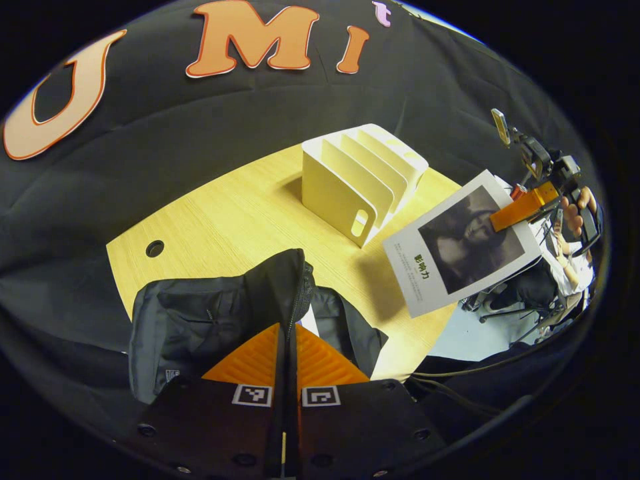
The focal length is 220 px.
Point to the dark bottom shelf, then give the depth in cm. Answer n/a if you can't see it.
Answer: n/a
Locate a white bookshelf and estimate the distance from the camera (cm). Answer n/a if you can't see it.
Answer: (360, 173), 48 cm
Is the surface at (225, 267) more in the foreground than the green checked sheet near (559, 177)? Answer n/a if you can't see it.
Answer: n/a
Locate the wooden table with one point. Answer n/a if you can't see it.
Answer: (233, 213)
